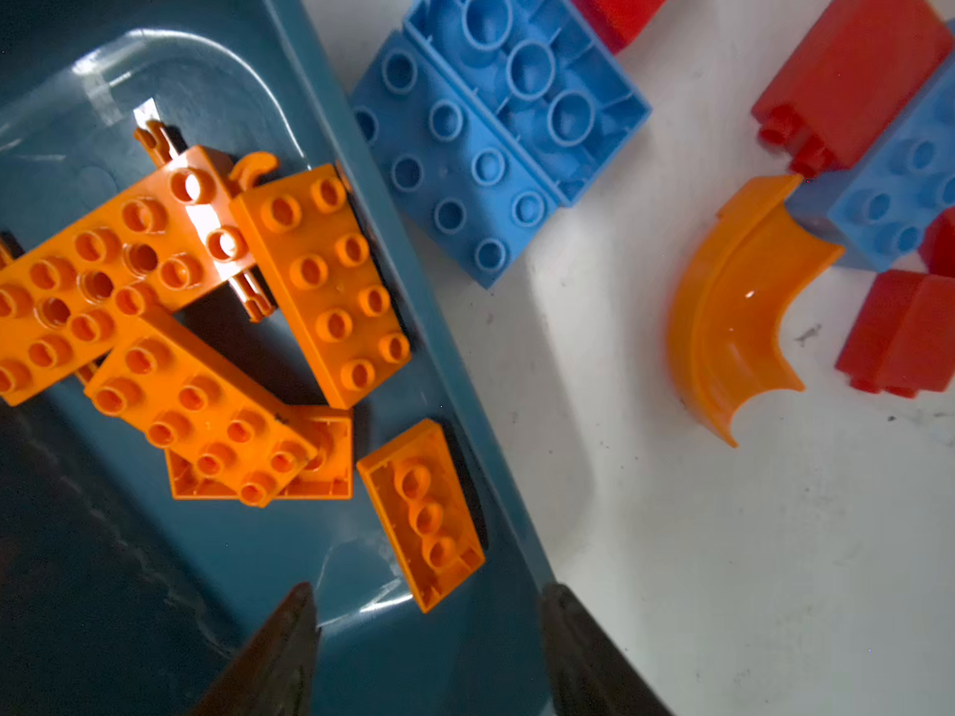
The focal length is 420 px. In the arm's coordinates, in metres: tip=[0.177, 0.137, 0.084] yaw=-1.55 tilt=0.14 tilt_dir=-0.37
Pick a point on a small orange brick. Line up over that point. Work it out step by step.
Small orange brick: at (421, 514)
Spot straight below the gripper: (411, 481)
Gap right in the picture ≈ 0.003 m
Gap up in the picture ≈ -0.012 m
Picture right, in the arm's axes = (cos(yaw), sin(yaw)) = (cos(-1.55), sin(-1.55)) = (0.021, -1.000)
Picture up, in the arm's axes = (-sin(yaw), cos(yaw)) = (1.000, 0.021)
Move = gap right × picture right + gap up × picture up = 0.003 × (0.021, -1.000) + (-0.012) × (1.000, 0.021) = (-0.012, -0.003) m
Goal = tip + move = (0.177, 0.137) + (-0.012, -0.003) = (0.165, 0.134) m
Length of the move = √((-0.012)² + (-0.003)²) = 0.012 m
Lined up before moving (within 0.02 m)? 0.012 < 0.02, so yes
